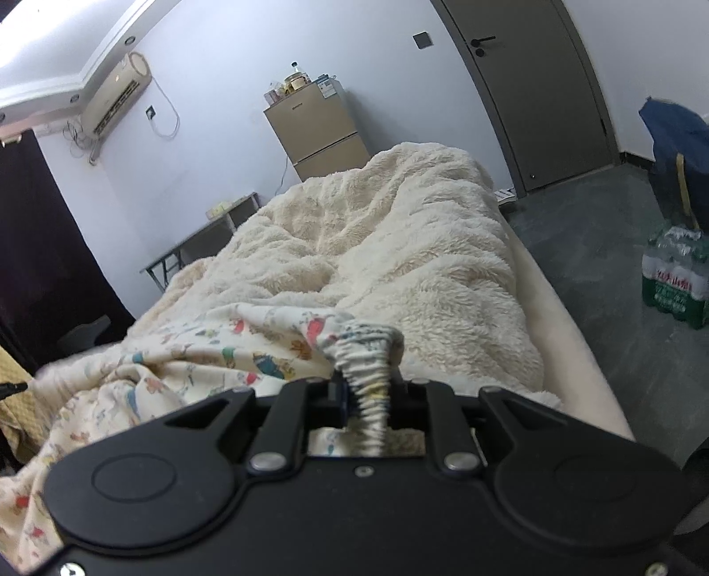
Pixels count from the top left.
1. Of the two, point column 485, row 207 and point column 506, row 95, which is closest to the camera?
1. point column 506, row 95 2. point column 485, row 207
2
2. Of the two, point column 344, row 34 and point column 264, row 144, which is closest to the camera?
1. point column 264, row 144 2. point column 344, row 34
2
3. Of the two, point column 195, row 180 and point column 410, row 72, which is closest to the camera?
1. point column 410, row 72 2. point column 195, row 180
1
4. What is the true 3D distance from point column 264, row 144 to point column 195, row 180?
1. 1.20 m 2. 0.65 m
2
